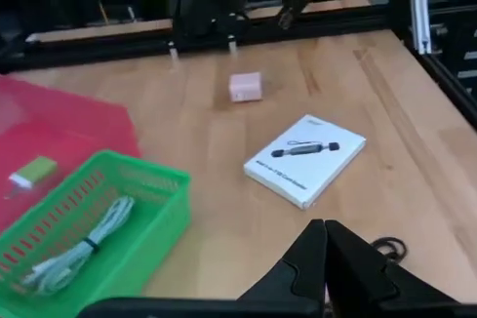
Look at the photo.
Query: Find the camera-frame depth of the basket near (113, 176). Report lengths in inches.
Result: Estimated at 12.6 in.
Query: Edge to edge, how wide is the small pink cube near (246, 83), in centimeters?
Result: Close to 4.4 cm.
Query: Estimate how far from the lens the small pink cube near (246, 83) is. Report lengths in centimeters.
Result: The small pink cube near (246, 83) sits about 44.2 cm away.
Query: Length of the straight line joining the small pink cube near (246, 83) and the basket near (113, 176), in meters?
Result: Roughly 0.216 m in a straight line.
